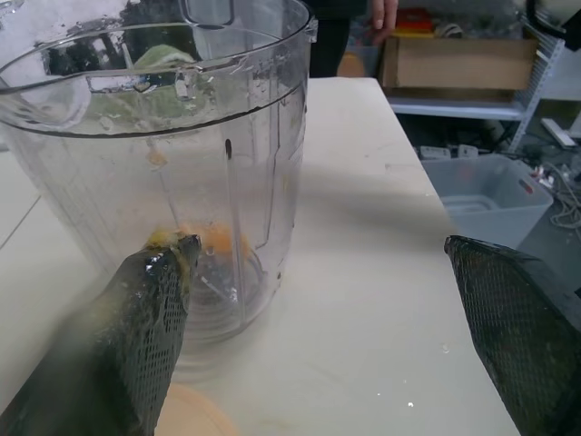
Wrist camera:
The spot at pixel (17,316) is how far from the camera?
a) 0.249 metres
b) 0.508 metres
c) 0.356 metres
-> a) 0.249 metres
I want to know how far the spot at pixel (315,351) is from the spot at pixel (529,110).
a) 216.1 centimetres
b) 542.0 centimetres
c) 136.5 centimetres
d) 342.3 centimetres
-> c) 136.5 centimetres
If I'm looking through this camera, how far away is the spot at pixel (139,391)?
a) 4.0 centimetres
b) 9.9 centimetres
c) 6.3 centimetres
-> c) 6.3 centimetres
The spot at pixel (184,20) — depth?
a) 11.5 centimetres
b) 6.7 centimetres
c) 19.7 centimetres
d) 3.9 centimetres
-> c) 19.7 centimetres
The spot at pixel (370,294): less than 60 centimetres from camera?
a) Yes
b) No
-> a) Yes
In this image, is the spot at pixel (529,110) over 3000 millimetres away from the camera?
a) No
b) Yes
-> a) No
